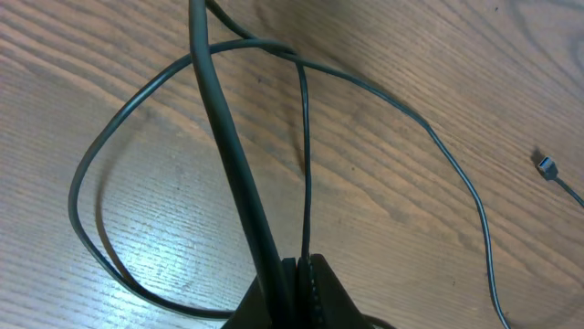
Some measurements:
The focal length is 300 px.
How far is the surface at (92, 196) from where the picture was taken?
21.1 cm
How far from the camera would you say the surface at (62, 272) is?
20.8 cm
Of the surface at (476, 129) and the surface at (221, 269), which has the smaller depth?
the surface at (221, 269)
